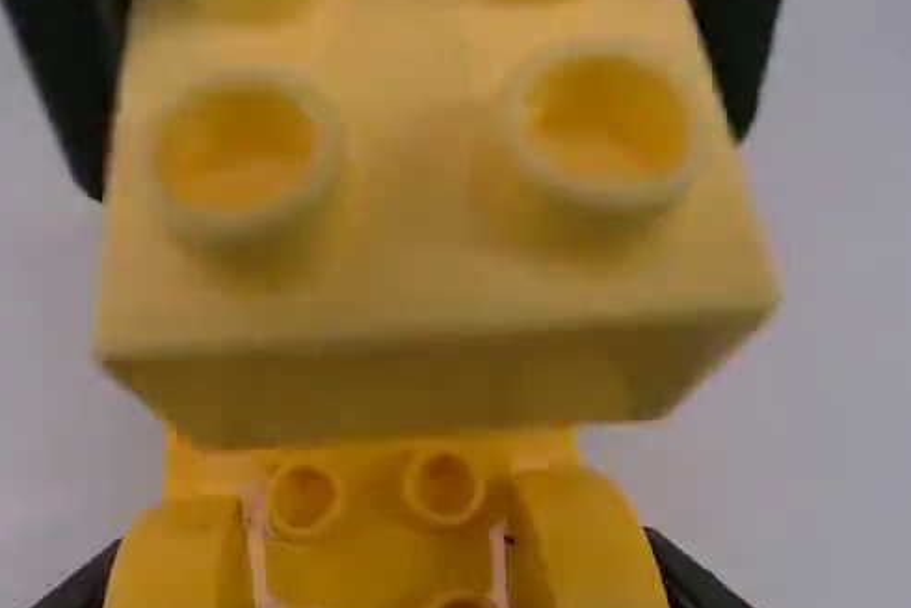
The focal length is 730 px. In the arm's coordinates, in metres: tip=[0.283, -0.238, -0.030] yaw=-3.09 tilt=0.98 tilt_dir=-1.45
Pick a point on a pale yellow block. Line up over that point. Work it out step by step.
Pale yellow block: pixel (450, 309)
Where the gripper would land: (389, 571)
Offset right in the picture ~ 0.009 m
Offset up in the picture ~ 0.001 m
Picture right, in the arm's axes = (cos(yaw), sin(yaw)) = (cos(-3.09), sin(-3.09)) = (-0.999, -0.052)
Picture up, in the arm's axes = (-sin(yaw), cos(yaw)) = (0.052, -0.999)
Move = offset right * picture right + offset up * picture up = 0.009 * (-0.999, -0.052) + 0.001 * (0.052, -0.999) = (-0.009, -0.001) m
New position = tip + move = (0.283, -0.238) + (-0.009, -0.001) = (0.274, -0.239) m
Length of the move = sqrt((-0.009)**2 + (-0.001)**2) = 0.009 m
Lined up before the move (within 0.02 m)? 0.009 < 0.02, so yes
